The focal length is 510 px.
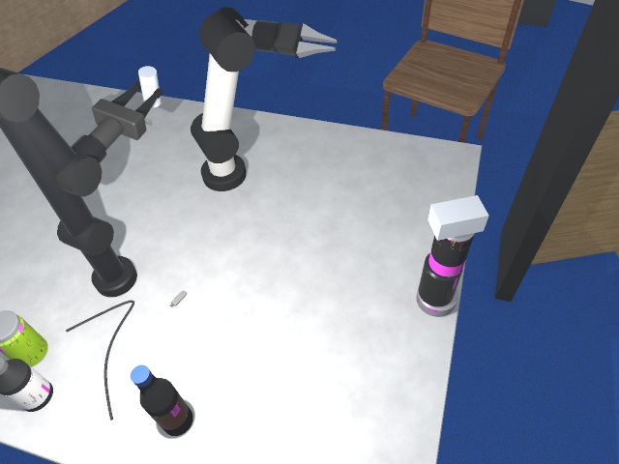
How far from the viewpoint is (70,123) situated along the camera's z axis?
1545 millimetres

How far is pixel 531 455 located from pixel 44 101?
2.00 meters

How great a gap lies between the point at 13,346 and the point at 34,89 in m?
0.52

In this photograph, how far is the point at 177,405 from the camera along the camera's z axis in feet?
2.90

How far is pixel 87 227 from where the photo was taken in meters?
1.00

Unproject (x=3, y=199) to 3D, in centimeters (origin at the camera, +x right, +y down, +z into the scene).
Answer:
(-83.0, -8.8, 136.1)

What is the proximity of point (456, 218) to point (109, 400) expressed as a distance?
29.64 inches

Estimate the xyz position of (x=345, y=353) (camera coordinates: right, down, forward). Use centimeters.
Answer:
(7.5, 25.0, 104.2)

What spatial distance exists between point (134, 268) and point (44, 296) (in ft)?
0.70

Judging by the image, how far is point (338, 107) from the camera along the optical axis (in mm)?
2898

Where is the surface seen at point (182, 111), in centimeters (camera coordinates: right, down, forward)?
(-39.1, -37.0, 155.0)

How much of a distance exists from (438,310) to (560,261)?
4.584 feet

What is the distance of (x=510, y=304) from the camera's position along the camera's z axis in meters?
2.08

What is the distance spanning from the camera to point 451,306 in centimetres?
105.8

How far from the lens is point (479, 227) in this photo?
871mm

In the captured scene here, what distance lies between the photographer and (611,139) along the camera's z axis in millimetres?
1630

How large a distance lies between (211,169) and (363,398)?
27.24 inches

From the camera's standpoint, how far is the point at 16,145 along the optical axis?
2.681ft
